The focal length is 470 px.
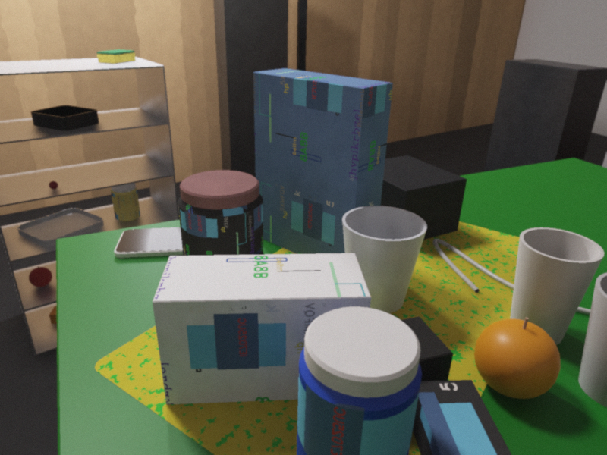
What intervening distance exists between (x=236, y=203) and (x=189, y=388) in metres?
0.18

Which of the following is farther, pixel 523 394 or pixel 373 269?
pixel 373 269

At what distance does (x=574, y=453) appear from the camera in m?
0.35

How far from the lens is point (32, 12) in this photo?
7.791ft

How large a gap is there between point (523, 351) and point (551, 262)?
9.3 cm

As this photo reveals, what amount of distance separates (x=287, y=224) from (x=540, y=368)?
0.34 metres

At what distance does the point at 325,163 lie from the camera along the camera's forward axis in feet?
1.74

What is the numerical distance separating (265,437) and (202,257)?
15.0 centimetres

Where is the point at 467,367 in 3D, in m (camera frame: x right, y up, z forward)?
(0.149, -0.127, 0.426)

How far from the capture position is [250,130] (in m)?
2.41

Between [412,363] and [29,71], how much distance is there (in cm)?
142.4

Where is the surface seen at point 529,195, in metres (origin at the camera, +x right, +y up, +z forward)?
(0.400, 0.057, 0.830)

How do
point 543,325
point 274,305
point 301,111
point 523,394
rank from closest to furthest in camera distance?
point 274,305, point 523,394, point 543,325, point 301,111

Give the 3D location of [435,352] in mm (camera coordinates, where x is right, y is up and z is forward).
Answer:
(103, -98, 368)

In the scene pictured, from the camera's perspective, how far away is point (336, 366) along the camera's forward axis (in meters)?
0.26

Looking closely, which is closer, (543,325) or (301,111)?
(543,325)

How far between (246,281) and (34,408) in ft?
4.50

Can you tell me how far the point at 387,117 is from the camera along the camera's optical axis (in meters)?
0.52

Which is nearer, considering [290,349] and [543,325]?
[290,349]

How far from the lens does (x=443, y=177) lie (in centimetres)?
65.4

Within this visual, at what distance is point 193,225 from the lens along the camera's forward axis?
1.550ft

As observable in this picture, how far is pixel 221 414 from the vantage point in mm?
371

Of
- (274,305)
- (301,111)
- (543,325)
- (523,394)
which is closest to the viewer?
(274,305)
